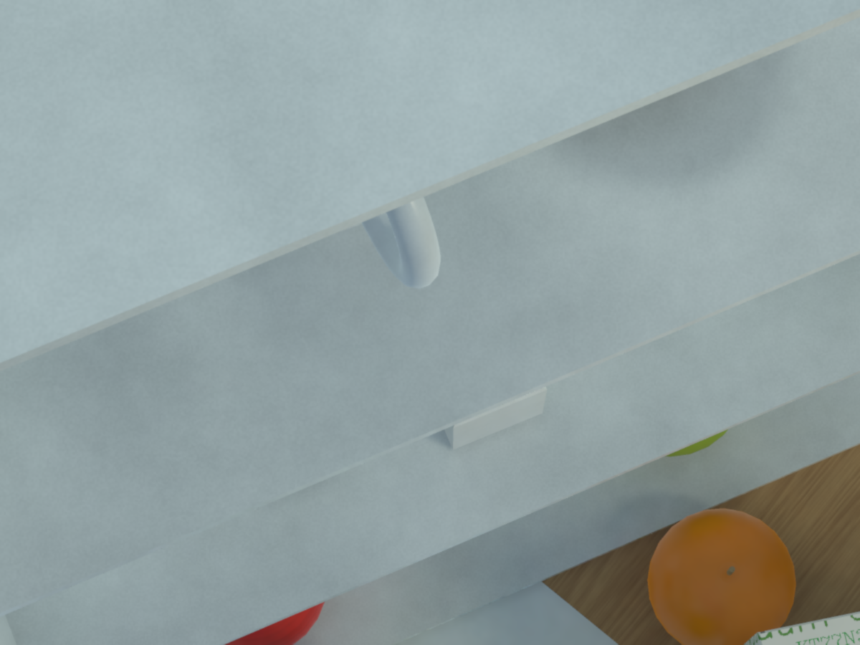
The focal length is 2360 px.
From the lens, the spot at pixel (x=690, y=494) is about one hundred eight centimetres away.
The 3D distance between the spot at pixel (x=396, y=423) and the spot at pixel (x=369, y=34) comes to twenty-two centimetres.
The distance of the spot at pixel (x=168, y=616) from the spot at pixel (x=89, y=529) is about twenty-two centimetres.
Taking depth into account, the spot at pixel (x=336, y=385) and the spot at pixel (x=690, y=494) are forty-six centimetres apart.
